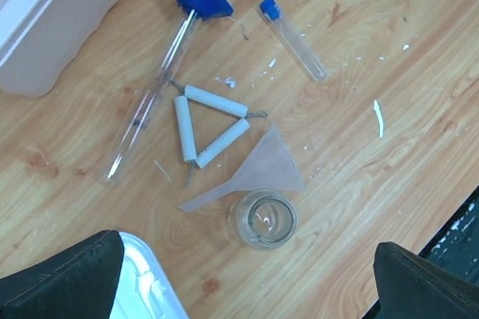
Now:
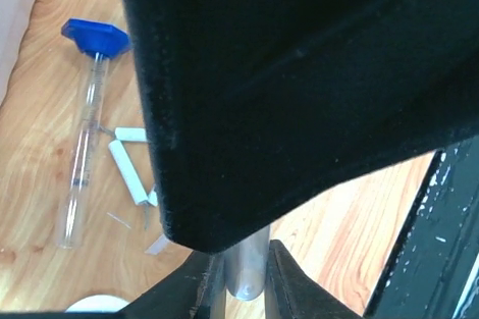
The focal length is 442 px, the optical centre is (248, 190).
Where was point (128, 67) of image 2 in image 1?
[216, 33]
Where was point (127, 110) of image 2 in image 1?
[201, 71]
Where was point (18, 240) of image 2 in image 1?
[65, 158]
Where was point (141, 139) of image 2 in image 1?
[208, 103]
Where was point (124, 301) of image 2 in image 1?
[148, 244]
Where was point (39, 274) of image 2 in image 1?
[74, 196]
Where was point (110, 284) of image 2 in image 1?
[136, 226]
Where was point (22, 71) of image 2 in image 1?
[115, 4]
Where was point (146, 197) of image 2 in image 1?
[195, 156]
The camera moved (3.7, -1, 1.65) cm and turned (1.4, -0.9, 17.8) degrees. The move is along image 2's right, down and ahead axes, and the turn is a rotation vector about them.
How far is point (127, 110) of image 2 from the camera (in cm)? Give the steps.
Match in image 1: (201, 71)
Lens distortion: small
Without the rotation = (201, 71) rotated by (-1.4, 0.9, -17.8) degrees = (176, 101)
Shift in x = 176 - 127 = 49 px
Pixels from centre = 176 - 248 = -72 px
Depth = (focal length * move right - pixels from centre * move ahead) / shift = (442 * 3.7 - (-72) * 1.65) / 49 = (1635.4 - (-118.8)) / 49 = 1754.2 / 49 = 35.8 cm
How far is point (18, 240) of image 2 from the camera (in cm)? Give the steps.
Match in image 1: (65, 158)
Lens distortion: small
Without the rotation = (65, 158) rotated by (-1.4, 0.9, -17.8) degrees = (74, 225)
Shift in x = 74 - 18 = 56 px
Pixels from centre = 74 - 248 = -174 px
Depth = (focal length * move right - pixels from centre * move ahead) / shift = (442 * 3.7 - (-174) * 1.65) / 56 = (1635.4 - (-287.1)) / 56 = 1922.5 / 56 = 34.3 cm
